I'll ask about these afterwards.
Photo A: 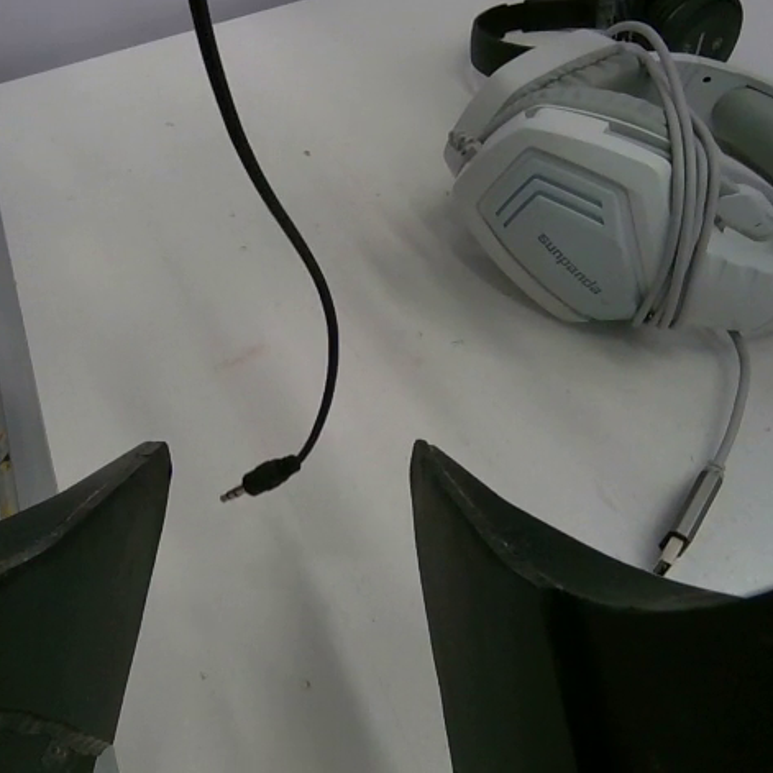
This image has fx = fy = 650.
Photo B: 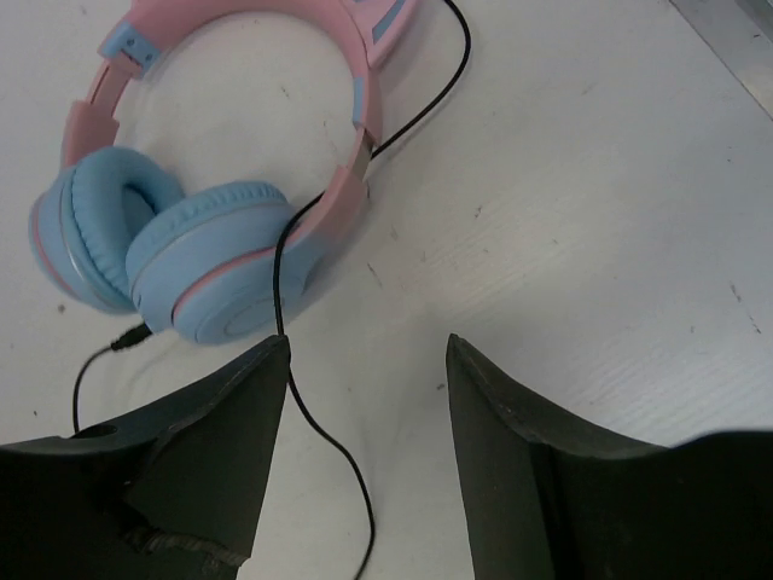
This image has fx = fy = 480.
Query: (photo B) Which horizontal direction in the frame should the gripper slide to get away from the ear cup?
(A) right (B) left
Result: (A) right
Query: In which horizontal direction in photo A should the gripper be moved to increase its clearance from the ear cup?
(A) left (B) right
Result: (A) left
